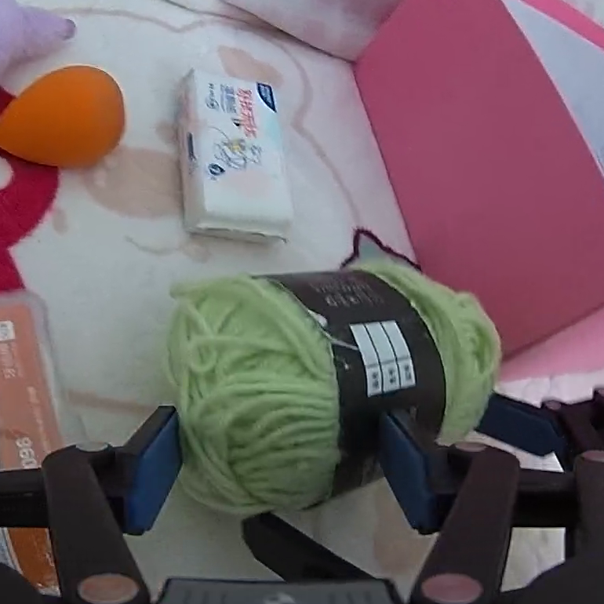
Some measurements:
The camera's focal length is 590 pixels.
Working rightmost-first in the camera view, which should be grasped before the other, the smooth orange egg-shaped sponge @ (63, 125) or the small white tissue pack @ (236, 161)?
=> The small white tissue pack
If you cut the photo vertically between the small white tissue pack @ (236, 161) and the smooth orange egg-shaped sponge @ (63, 125), would the smooth orange egg-shaped sponge @ (63, 125) be on the left-hand piece?
=> Yes
Where should a highlight box go to cover the pink box @ (499, 176), left or right?
=> Right
